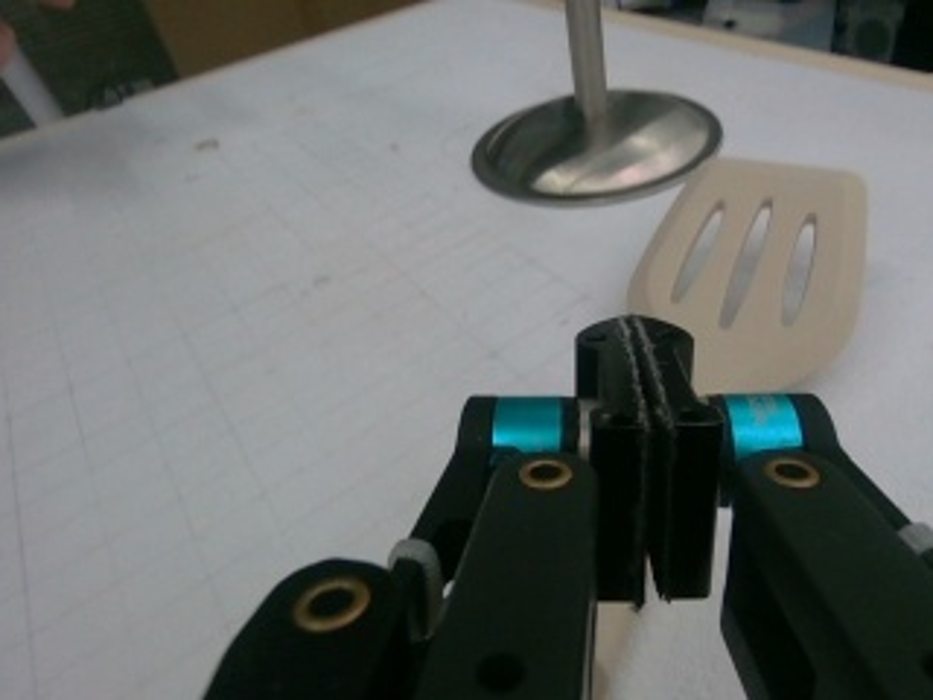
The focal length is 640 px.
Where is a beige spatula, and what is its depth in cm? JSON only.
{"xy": [791, 226], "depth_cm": 22.8}
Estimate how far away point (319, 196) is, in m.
0.370
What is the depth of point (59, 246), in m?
0.369
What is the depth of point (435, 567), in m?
0.068
